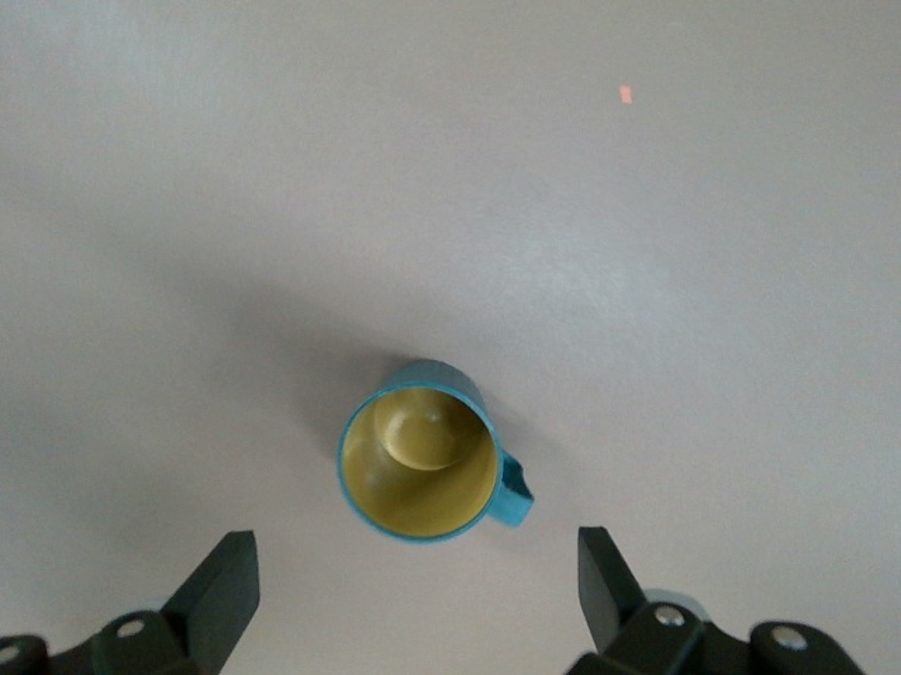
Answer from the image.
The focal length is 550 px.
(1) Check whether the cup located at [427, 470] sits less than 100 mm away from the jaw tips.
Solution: Nope.
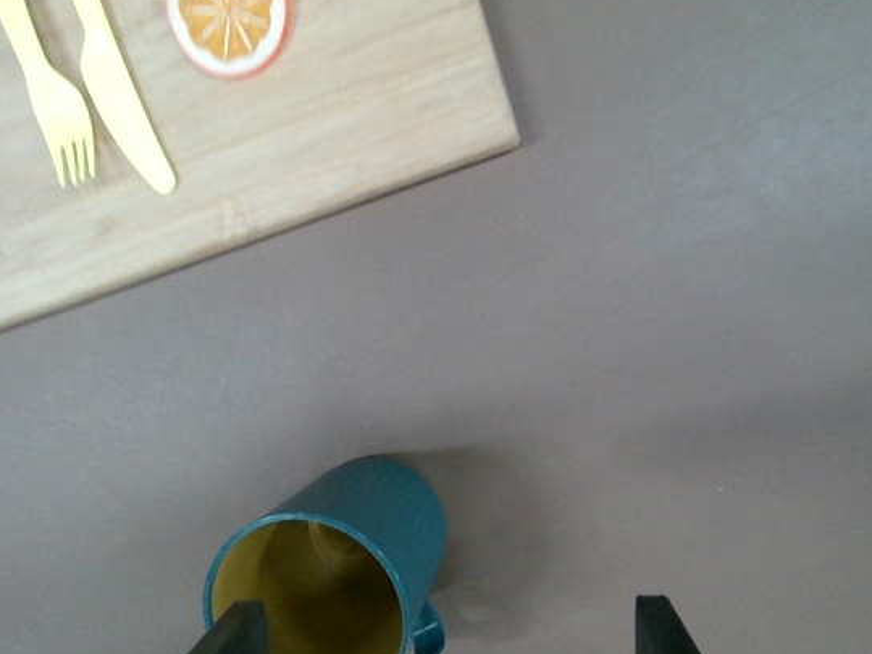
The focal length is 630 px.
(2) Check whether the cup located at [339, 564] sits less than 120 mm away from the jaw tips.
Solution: Nope.
